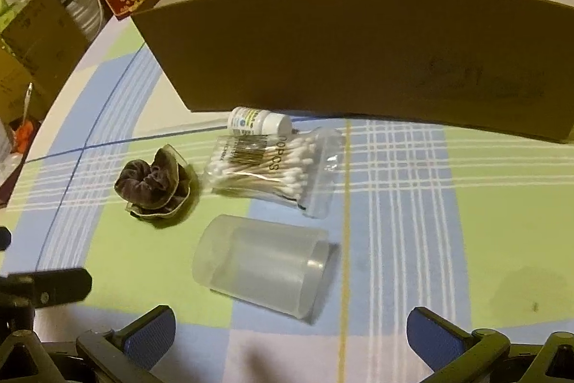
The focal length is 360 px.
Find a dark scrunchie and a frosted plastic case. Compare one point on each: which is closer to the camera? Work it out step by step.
Dark scrunchie: pixel (155, 184), depth: about 24.6 cm
Frosted plastic case: pixel (263, 264), depth: about 19.4 cm
Comparison: 19.4 < 24.6
Closer to the camera: frosted plastic case
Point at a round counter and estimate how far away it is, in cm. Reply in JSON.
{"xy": [532, 203], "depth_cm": 20.2}
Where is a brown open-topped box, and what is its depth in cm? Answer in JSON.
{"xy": [369, 50], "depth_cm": 20.8}
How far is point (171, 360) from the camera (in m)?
0.210
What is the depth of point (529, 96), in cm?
19.4
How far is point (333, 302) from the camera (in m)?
0.206
